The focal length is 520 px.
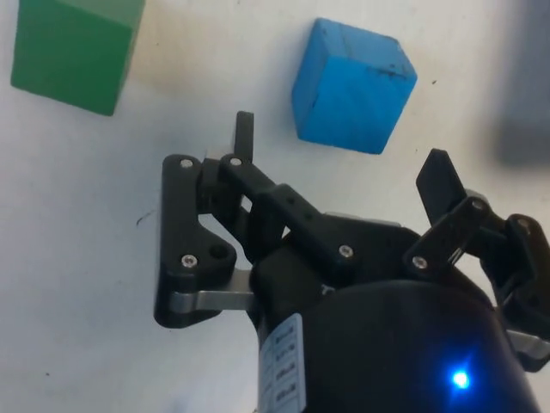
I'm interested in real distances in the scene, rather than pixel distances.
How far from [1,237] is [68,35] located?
7.81 inches

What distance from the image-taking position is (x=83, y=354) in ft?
1.555

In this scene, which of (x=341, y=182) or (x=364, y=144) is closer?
(x=364, y=144)

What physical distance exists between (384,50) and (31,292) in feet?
1.067

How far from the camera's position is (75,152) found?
34.0cm

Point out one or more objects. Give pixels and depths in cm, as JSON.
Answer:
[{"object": "blue cube", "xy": [351, 85], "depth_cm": 26.5}]

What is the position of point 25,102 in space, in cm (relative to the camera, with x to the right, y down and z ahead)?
(-15.1, -6.8, 31.6)

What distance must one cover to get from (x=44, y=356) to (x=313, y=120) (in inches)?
13.71

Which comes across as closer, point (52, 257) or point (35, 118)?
point (35, 118)

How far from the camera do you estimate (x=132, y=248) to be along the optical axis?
396mm

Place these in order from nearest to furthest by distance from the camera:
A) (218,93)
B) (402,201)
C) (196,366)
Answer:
1. (218,93)
2. (402,201)
3. (196,366)

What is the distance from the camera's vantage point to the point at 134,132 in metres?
0.333

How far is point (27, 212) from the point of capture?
369 millimetres

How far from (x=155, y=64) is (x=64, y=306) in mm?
231

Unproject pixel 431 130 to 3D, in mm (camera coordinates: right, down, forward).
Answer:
(102, -56, 344)

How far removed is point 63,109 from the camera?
0.321 metres

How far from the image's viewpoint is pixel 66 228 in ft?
1.245

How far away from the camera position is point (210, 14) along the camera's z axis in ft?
0.950
